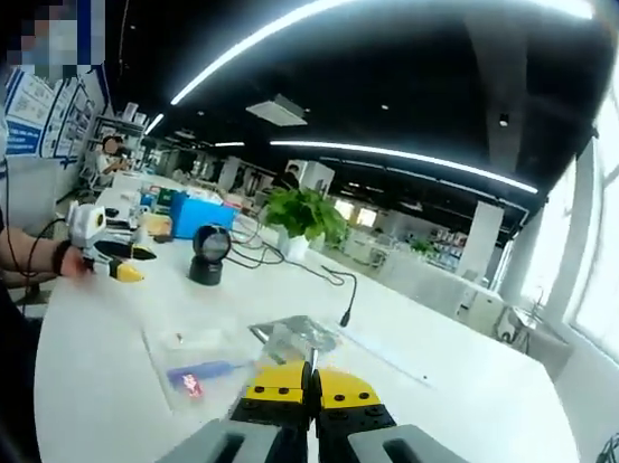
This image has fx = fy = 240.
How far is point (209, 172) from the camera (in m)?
5.206
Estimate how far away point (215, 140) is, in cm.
499.5
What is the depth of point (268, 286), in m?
0.623
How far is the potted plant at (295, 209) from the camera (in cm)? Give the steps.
Actual size ≈ 23.4 cm
Endpoints: (283, 190), (314, 238)
Size in the image = sqrt((314 - 283)^2 + (238 - 190)^2) = 57 px
Distance from the camera = focal length * actual size / size in the image = 240 * 23.4 / 57 = 98.5 cm
